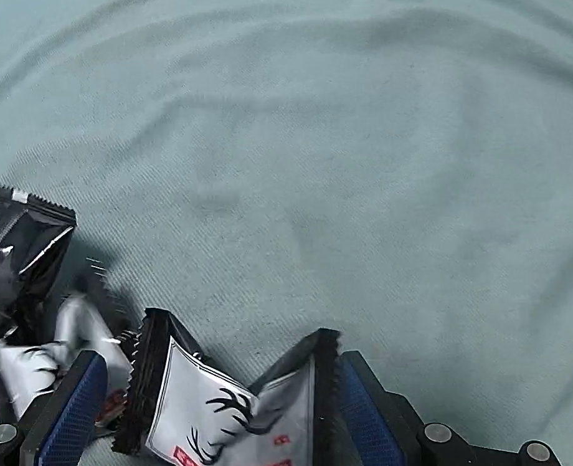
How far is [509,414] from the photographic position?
0.111 metres

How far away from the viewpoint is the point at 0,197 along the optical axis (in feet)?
0.358

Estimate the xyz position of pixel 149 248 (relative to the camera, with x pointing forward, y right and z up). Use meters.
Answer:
(0.134, -0.049, -0.005)

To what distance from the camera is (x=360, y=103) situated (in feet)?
0.551

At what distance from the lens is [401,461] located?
0.068 metres

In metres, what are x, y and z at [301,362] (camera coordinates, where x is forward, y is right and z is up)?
(0.107, 0.005, -0.037)

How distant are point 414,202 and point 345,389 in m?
0.078

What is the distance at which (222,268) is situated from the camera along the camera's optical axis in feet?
0.432

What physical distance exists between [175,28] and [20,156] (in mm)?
112

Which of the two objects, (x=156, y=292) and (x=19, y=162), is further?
(x=19, y=162)

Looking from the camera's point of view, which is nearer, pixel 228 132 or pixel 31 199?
pixel 31 199

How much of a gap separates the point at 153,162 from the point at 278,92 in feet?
0.214

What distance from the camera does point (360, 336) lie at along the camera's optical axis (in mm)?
123

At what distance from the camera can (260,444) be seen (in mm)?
96

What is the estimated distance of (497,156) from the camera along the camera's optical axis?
159 millimetres

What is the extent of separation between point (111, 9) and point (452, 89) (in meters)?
0.216

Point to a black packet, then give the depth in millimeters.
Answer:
(15, 259), 100 millimeters
